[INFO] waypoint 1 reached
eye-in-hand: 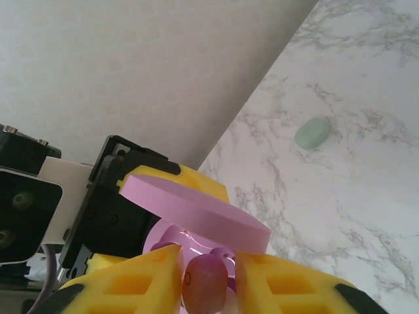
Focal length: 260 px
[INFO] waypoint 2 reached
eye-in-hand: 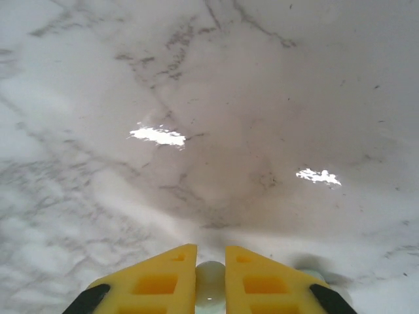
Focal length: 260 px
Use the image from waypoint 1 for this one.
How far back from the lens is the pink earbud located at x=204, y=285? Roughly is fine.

~8 cm

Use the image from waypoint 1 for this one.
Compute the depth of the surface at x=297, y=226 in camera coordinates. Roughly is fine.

~42 cm

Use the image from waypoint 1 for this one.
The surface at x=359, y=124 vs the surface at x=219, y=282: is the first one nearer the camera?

no

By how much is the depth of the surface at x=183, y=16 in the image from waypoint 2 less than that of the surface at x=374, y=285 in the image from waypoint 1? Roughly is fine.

24 cm

